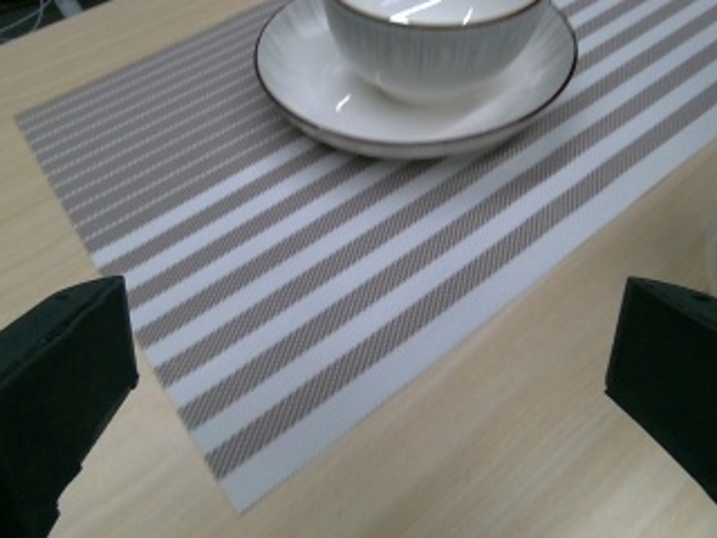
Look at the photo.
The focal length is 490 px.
Q1. Please tell me the depth of point (668, 375) as seen from the camera. Measure in centimetres. Roughly is fine. Spell it out.
A1. eight centimetres

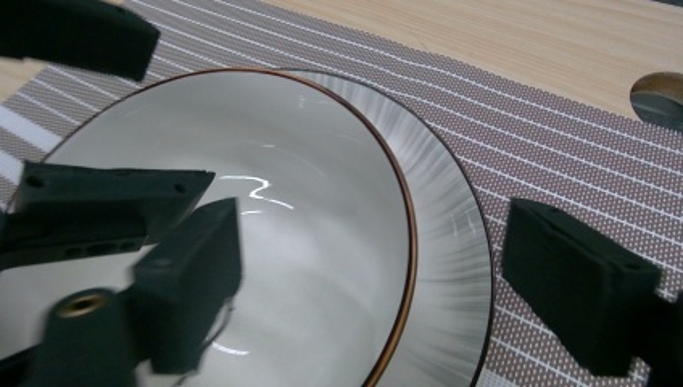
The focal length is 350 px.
Q2. Please tell me the depth of point (389, 318) as seen from the camera. Measure in centimetres. Roughly is fine. Spell it out.
A2. fourteen centimetres

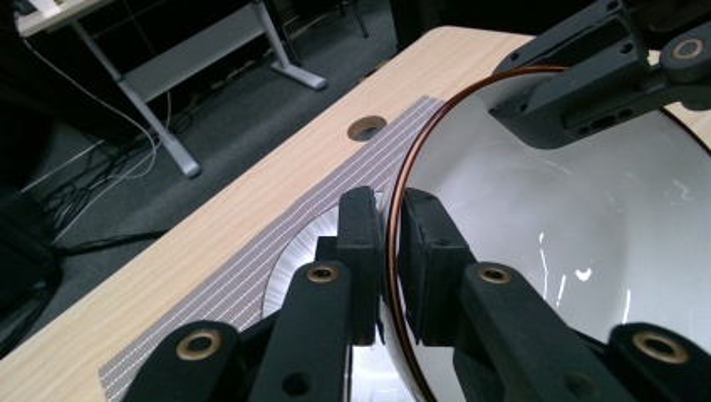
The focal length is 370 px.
Q3. Please tell me the depth of point (597, 22) as seen from the camera. Measure in centimetres. Roughly is fine. Spell it out.
A3. ten centimetres

